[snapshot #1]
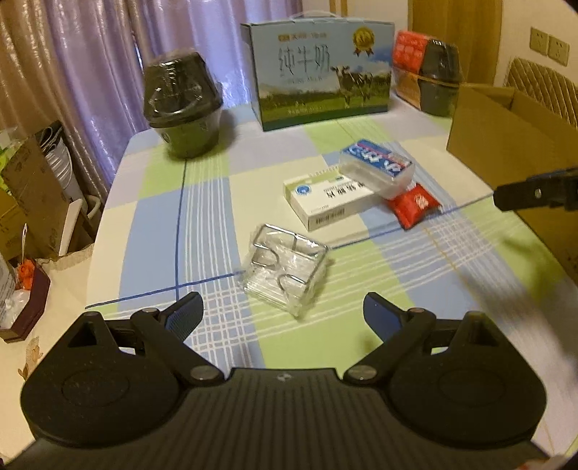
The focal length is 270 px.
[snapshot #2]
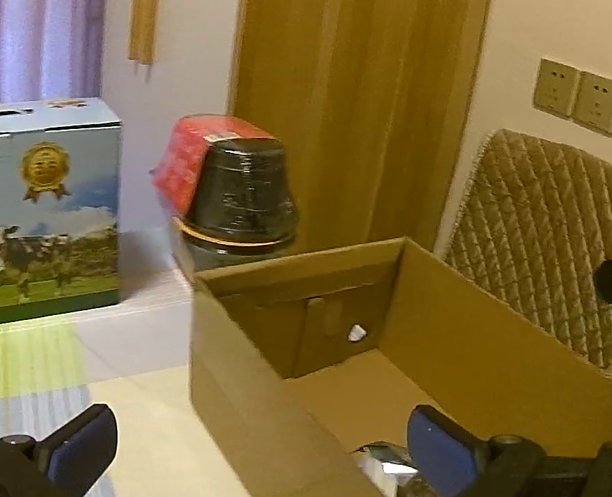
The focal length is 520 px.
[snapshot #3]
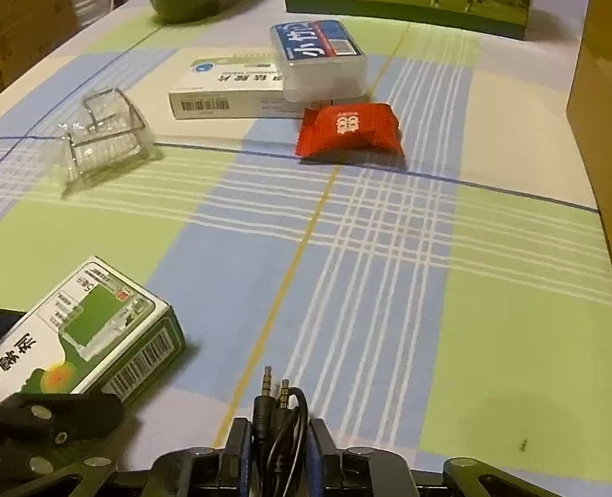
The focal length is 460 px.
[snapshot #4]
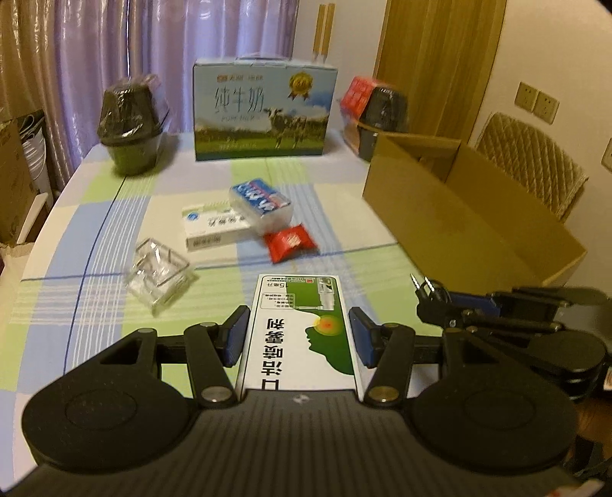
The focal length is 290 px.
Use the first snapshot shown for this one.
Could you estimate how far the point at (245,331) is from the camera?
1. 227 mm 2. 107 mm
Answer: 1
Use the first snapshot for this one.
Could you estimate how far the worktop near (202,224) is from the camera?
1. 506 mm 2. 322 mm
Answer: 2
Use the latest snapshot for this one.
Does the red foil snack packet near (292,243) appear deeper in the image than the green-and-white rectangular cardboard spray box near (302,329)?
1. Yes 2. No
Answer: 1
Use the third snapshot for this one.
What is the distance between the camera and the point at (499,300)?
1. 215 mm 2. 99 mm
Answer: 1
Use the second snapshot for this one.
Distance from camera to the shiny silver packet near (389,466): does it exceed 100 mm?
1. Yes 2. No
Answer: 1
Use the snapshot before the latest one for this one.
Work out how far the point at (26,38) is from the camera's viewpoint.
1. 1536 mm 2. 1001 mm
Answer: 2
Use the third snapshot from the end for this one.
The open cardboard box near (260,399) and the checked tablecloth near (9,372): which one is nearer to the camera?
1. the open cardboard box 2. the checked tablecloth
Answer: 1
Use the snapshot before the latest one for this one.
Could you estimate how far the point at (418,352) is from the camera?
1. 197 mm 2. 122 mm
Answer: 1
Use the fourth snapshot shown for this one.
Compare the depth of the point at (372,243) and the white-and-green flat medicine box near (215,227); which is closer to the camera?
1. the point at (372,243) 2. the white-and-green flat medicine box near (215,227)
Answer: 2
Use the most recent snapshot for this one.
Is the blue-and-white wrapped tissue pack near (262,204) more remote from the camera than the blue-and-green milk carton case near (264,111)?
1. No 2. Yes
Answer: 1
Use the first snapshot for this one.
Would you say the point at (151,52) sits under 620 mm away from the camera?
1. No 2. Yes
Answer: 1
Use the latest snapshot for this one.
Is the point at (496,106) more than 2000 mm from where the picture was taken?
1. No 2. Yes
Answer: 1
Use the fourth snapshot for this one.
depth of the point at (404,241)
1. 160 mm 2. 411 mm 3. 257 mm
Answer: 2
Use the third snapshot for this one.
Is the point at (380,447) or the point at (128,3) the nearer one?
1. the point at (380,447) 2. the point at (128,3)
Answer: 1
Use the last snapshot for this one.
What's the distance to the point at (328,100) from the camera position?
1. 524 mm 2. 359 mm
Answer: 1
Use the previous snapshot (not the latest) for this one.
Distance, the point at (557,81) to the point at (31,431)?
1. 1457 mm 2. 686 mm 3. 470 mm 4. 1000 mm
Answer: 3
